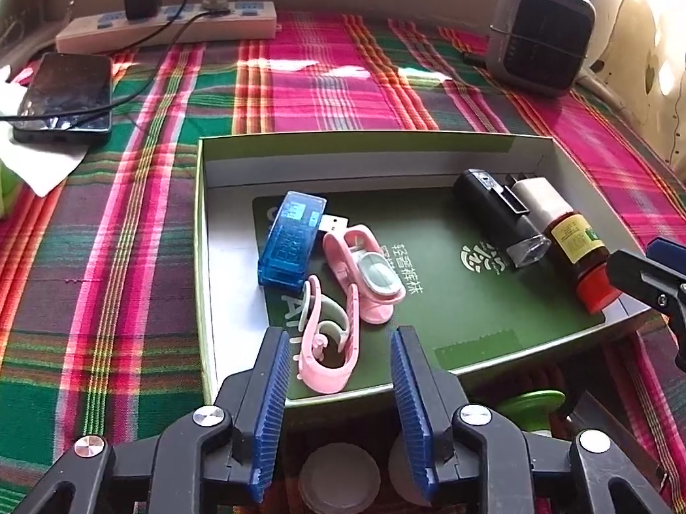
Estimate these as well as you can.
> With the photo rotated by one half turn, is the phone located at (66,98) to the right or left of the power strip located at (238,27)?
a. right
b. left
a.
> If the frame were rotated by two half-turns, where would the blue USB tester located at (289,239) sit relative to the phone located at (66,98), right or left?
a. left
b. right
b.
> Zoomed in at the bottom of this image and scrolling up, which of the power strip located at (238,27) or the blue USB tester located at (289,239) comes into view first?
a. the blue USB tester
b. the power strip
a.
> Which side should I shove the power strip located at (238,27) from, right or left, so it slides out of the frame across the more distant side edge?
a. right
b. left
b.
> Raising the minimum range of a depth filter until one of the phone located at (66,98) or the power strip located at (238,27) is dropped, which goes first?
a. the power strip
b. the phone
b.
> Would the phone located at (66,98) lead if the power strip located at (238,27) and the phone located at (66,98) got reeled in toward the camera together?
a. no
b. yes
b.
